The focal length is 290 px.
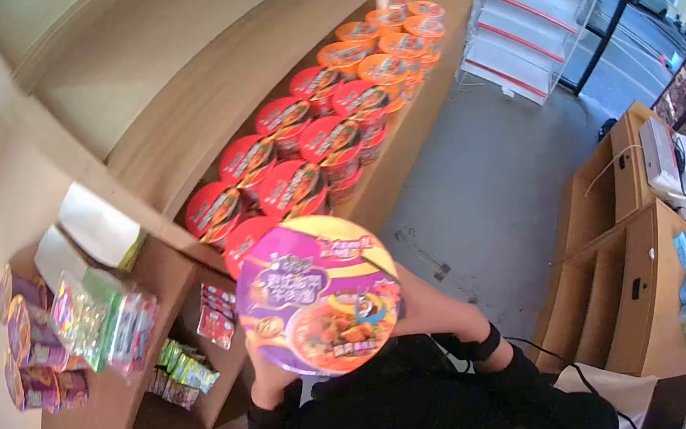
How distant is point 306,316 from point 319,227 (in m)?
0.077

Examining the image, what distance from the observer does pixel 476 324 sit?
1.053ft

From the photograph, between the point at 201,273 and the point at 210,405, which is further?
the point at 210,405

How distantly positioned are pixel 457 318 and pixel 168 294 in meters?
0.481

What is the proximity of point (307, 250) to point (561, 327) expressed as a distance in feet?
4.204

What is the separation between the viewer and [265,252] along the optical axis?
24.7 cm

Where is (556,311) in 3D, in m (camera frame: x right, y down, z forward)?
(0.978, 0.454, 1.031)

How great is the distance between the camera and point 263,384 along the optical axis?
1.045ft

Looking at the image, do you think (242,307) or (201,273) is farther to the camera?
(201,273)

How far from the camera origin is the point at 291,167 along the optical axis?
59.3cm

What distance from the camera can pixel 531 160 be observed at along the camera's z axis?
1.607 metres

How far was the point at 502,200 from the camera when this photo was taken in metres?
1.561

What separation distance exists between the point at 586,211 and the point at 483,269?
2.038 ft

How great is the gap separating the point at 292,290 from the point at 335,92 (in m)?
0.558

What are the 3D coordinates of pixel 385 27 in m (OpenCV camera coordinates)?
(0.127, -0.587, 0.777)

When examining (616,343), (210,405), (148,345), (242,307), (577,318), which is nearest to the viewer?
(242,307)

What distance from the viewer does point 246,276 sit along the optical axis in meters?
0.235

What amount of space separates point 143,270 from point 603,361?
49.73 inches

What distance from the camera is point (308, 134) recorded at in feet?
2.035

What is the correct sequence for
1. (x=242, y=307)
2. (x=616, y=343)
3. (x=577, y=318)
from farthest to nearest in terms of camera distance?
(x=577, y=318) > (x=616, y=343) > (x=242, y=307)

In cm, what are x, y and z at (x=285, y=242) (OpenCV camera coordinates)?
(-4.9, 2.4, 24.9)

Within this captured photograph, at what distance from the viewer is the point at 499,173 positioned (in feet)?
5.276
